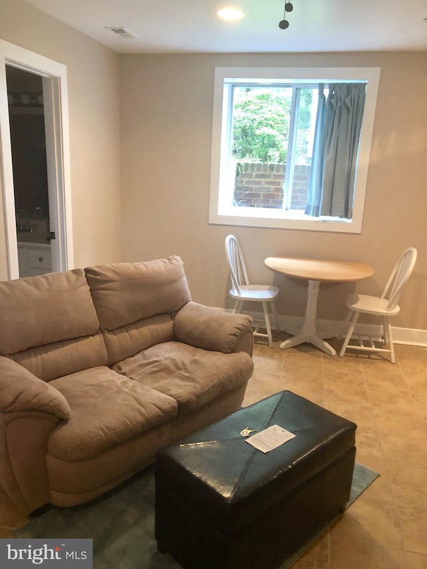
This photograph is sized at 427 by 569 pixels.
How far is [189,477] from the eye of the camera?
1.54 metres

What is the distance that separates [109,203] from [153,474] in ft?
9.17

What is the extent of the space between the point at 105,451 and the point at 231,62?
3497 millimetres

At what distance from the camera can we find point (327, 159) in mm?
3947

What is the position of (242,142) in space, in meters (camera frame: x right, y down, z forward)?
(0.29, -1.40, 4.26)

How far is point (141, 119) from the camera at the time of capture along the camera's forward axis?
423cm

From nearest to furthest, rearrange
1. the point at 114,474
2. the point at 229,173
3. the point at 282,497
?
the point at 282,497 → the point at 114,474 → the point at 229,173

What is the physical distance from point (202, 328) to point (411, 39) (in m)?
2.74

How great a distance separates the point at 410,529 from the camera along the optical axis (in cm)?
191

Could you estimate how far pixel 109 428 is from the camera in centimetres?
185

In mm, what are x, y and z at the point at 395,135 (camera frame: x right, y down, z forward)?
(1599, -1304, 3793)

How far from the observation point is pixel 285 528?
1642 millimetres

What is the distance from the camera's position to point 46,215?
167 inches

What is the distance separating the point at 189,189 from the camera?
429cm

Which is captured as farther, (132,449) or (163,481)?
(132,449)

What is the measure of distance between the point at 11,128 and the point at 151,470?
12.2ft

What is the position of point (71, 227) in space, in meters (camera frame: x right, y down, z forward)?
(-1.18, -0.48, 3.60)

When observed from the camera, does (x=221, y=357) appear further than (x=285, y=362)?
No

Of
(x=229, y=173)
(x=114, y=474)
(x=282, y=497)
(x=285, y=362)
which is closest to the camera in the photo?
(x=282, y=497)

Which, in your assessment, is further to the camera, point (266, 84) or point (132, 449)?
point (266, 84)

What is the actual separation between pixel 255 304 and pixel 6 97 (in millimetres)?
2795

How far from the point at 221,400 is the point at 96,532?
3.02 feet

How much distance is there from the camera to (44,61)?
3.04m
